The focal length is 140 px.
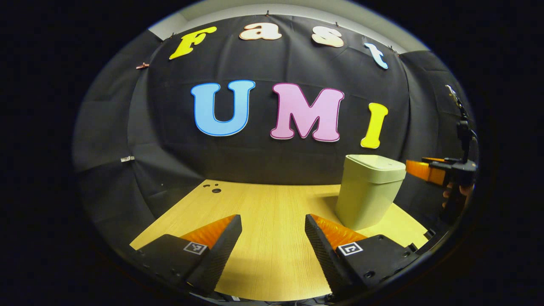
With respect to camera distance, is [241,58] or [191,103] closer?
[241,58]

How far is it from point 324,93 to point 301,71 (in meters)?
0.174

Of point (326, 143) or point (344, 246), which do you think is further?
point (326, 143)

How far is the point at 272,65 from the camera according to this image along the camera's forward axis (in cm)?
53.0

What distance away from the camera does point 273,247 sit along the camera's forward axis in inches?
13.27

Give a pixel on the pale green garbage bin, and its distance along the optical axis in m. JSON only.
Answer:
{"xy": [368, 193], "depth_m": 0.319}

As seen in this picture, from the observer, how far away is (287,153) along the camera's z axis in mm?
701

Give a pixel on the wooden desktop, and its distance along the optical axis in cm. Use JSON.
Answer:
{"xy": [264, 212], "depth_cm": 53.4}

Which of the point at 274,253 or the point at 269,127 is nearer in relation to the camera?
the point at 274,253

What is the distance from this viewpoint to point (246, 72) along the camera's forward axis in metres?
0.547

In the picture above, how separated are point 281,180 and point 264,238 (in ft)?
1.397

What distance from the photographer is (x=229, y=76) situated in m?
0.553

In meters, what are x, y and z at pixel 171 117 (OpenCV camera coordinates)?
(-0.592, -0.264, 0.602)

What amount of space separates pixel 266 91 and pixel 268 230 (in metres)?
0.676

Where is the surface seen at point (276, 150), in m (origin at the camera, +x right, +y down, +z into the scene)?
(0.024, -0.041, 0.696)

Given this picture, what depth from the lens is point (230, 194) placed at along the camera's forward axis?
656 mm

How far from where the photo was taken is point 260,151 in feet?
2.297

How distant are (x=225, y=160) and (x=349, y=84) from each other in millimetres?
820

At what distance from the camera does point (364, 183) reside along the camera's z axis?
1.086 feet
